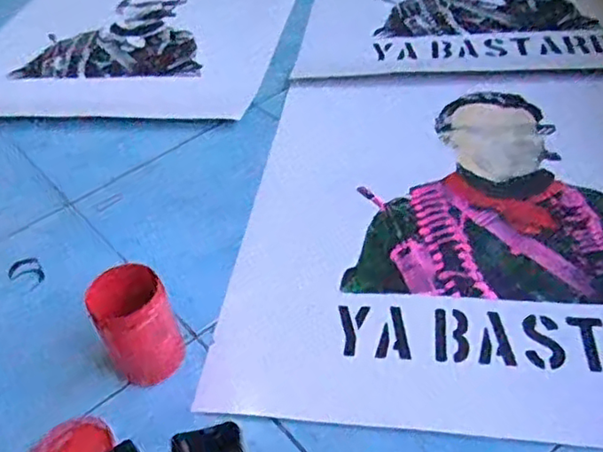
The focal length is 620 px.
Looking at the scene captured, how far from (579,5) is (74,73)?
1.12 m

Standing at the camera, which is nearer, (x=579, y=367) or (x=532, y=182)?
(x=579, y=367)

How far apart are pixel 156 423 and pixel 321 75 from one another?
837 mm

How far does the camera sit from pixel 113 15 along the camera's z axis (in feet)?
5.00

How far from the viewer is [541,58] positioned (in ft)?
4.13

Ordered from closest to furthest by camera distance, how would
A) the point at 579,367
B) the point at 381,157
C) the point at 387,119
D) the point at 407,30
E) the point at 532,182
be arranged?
the point at 579,367 → the point at 532,182 → the point at 381,157 → the point at 387,119 → the point at 407,30

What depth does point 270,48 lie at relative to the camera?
141.0 cm

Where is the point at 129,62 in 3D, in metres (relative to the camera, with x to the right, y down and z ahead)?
(-0.398, -0.380, 1.433)

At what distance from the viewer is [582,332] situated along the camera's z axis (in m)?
0.75

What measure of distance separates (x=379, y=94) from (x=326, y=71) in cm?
12.1

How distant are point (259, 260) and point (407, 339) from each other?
24.3cm

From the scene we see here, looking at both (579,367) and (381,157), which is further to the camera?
(381,157)

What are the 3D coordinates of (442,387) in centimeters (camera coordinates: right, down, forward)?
(16.6, 19.2, 73.6)

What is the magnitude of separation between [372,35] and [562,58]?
0.40m

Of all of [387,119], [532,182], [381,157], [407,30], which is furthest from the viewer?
[407,30]

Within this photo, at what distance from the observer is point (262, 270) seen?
2.884 ft

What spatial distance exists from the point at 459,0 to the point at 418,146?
546mm

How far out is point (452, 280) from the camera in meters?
0.83

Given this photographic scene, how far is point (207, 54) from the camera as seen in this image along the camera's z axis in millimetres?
1436

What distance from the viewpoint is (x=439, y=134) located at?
1.07 meters

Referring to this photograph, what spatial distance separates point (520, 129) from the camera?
104.3 centimetres

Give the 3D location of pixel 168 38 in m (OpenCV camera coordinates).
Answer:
(-0.314, -0.441, 1.452)

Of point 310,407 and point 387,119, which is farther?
point 387,119
